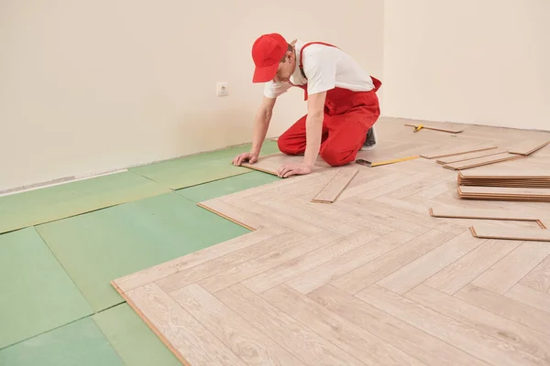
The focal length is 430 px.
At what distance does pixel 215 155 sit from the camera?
3.40m

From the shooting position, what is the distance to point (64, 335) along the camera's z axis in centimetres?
124

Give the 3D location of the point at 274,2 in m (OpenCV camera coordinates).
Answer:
(0.00, -1.54, 3.70)

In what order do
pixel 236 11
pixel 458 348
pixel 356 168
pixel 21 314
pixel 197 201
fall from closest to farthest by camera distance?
pixel 458 348
pixel 21 314
pixel 197 201
pixel 356 168
pixel 236 11

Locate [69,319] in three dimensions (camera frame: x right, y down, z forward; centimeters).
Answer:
(-62, 41, 131)

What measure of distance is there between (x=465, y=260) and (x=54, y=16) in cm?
264

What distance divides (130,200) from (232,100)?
4.85ft

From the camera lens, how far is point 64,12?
268 cm

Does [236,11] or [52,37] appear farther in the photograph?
[236,11]

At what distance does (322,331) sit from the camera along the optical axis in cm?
118

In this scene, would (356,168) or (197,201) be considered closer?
(197,201)

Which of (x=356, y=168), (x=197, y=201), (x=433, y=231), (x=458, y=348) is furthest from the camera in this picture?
(x=356, y=168)

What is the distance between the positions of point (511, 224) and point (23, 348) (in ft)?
5.95

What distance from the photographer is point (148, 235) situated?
1896mm

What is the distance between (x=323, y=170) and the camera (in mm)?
2723

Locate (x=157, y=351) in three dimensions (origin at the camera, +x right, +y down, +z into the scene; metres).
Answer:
(-0.31, 0.45, 1.16)

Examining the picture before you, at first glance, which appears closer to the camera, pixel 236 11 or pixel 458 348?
pixel 458 348

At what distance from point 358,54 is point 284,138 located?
1.86 m

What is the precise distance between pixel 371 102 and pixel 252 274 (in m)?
1.91

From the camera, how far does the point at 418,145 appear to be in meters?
3.32

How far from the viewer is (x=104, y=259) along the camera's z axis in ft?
5.58

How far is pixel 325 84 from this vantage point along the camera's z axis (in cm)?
248

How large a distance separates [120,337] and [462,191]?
167 cm
